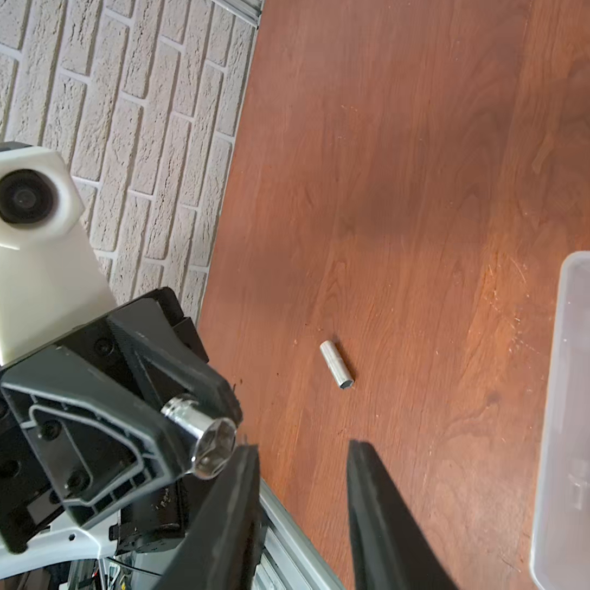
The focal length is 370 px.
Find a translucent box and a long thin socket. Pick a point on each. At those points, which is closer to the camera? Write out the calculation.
Translucent box: pixel (552, 389), depth ~ 17.1 cm
Long thin socket: pixel (337, 365), depth ~ 36.8 cm
Comparison: 17.1 < 36.8
Closer to the camera: translucent box
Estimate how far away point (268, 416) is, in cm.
46.9
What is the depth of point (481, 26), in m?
0.31
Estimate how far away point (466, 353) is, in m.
0.28
